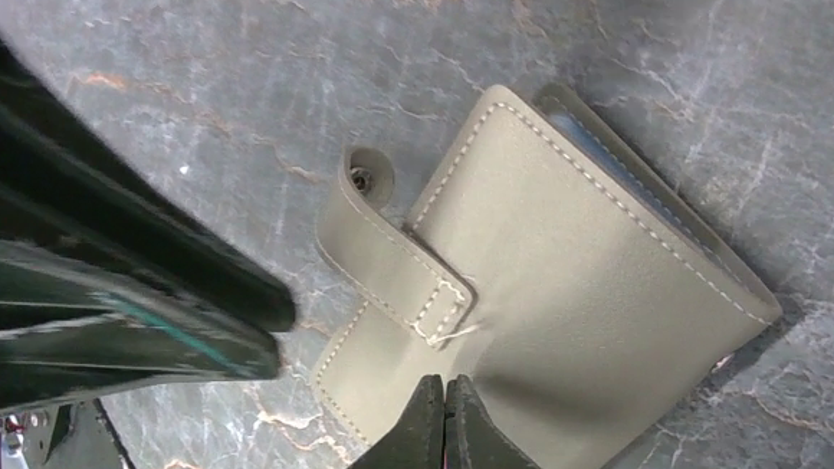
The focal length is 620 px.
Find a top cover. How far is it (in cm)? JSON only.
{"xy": [565, 287], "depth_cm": 13.4}
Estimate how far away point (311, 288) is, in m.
0.23
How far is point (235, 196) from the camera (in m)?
0.26
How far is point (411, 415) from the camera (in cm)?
11.4
